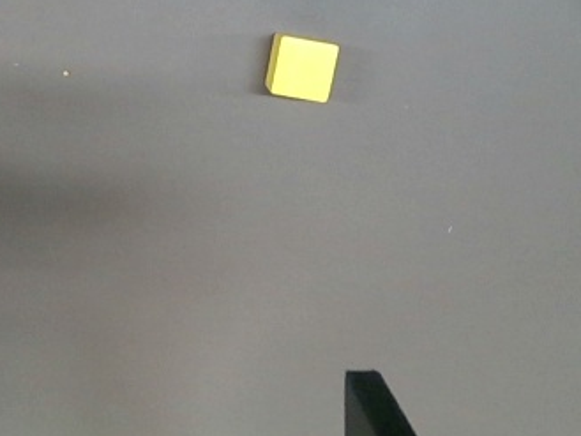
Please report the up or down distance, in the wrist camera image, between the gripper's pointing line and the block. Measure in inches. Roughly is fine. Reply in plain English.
Relative to where the jaws point in the wrist view, the block is 3in up.
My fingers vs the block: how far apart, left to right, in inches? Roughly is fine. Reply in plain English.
The left/right displacement of the block relative to the tool tip is 4in to the right.
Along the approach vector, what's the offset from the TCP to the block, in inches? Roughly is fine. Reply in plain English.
Along the gripper's pointing direction, the block lies ahead of the fingertips by 17in.
